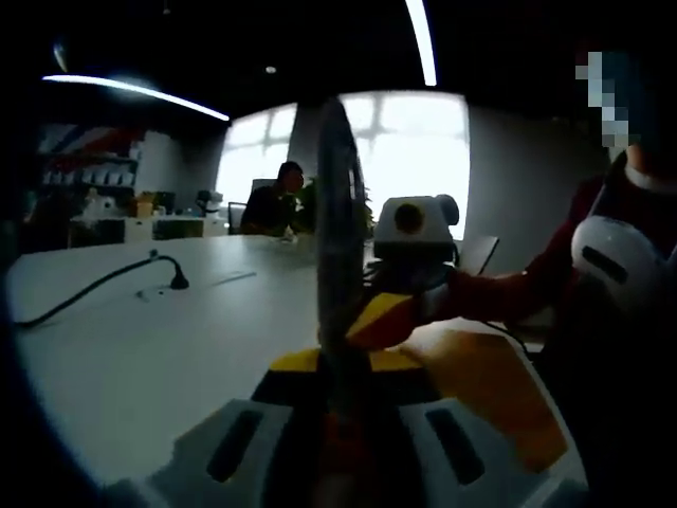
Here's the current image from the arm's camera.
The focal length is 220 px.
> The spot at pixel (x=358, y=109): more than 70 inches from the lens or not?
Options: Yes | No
Yes
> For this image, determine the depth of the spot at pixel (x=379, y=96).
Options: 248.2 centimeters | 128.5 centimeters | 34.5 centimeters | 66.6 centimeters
248.2 centimeters
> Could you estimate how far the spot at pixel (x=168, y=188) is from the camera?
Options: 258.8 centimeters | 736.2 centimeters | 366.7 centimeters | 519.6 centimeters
366.7 centimeters
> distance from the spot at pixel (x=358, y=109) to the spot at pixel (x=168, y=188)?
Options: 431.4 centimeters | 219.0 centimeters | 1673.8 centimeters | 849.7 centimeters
431.4 centimeters
